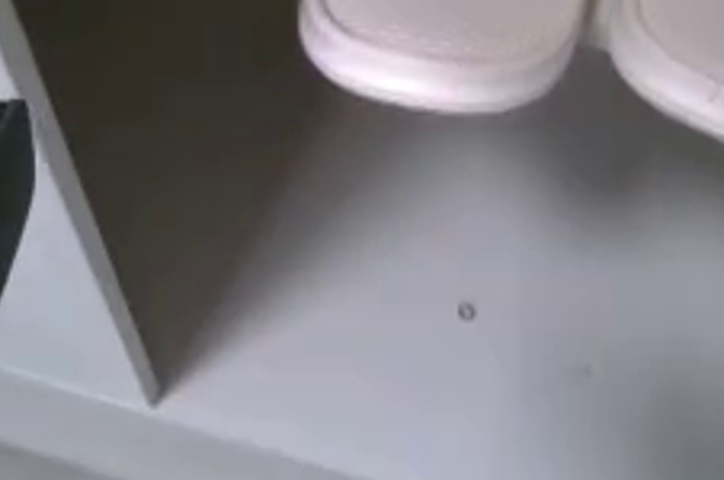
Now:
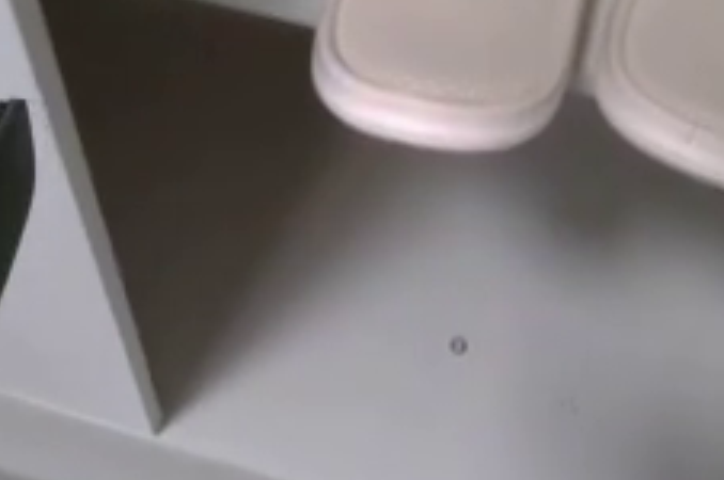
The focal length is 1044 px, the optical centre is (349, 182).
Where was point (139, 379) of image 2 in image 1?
[132, 351]
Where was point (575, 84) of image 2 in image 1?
[586, 38]
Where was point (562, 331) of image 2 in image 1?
[575, 295]
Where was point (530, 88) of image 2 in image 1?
[537, 43]
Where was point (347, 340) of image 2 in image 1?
[351, 308]
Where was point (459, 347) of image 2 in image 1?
[467, 313]
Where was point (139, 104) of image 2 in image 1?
[132, 63]
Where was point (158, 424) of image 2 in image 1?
[155, 396]
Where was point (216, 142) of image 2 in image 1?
[212, 102]
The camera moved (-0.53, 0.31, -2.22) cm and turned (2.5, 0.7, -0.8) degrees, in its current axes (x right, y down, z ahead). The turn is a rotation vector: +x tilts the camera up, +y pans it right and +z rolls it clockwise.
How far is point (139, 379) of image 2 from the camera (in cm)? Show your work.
Same point in image 1: (132, 351)
Lens distortion: small
Without the rotation = (132, 351) rotated by (-2.5, -0.7, 0.8) degrees = (114, 395)
Disparity in x = 114 − 139 = -25 px
Pixels from centre = 114 − 349 = -235 px
Depth = (focal length × move right − pixels from centre × move ahead) / disparity = (1044 × (-0.53) − (-235) × (-2.22)) / (-25) = (-553.32 − 521.7) / (-25) = -1075.02 / (-25) = 43.0 cm
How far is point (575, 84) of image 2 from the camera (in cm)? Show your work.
Same point in image 1: (586, 38)
Lens distortion: small
Without the rotation = (586, 38) rotated by (-2.5, -0.7, 0.8) degrees = (573, 88)
Disparity in y = 88 − 84 = 4 px, too small to triangulate
Estimated depth ≈ 29.3 cm
